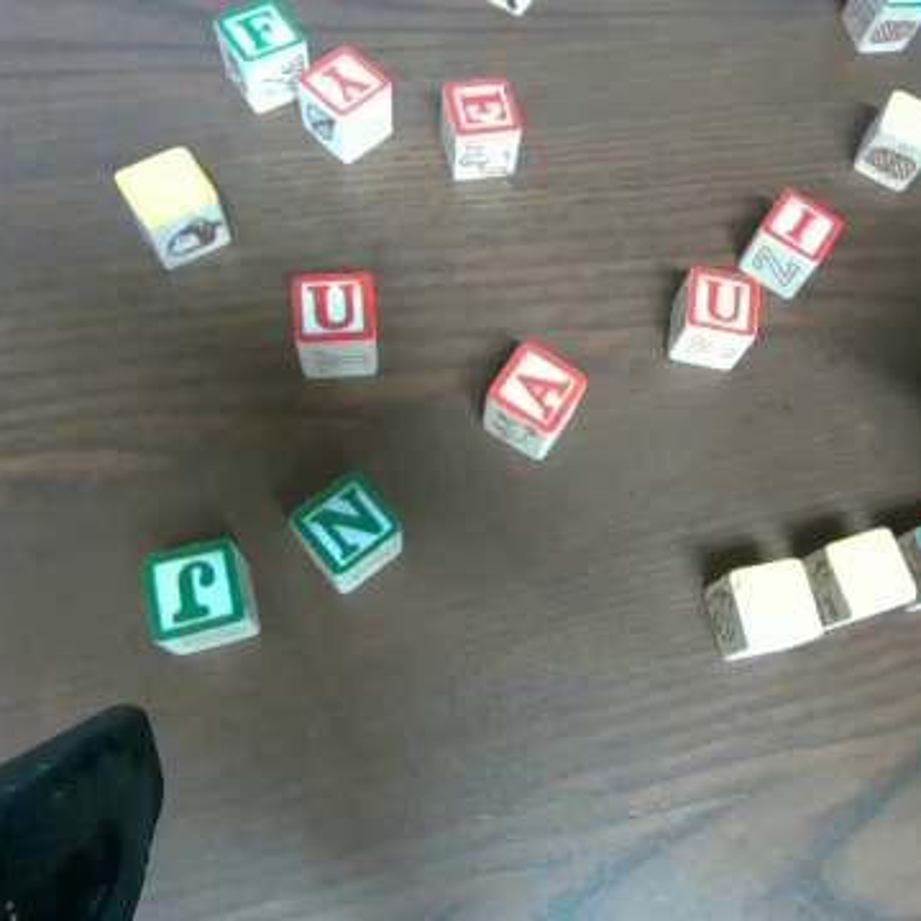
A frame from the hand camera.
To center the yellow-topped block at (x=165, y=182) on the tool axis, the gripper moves 0.152 metres to the left and 0.028 metres up.
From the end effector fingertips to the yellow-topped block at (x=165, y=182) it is 0.309 metres.
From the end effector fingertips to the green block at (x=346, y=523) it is 0.207 metres.
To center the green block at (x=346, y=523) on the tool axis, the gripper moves 0.071 metres to the left and 0.074 metres down.
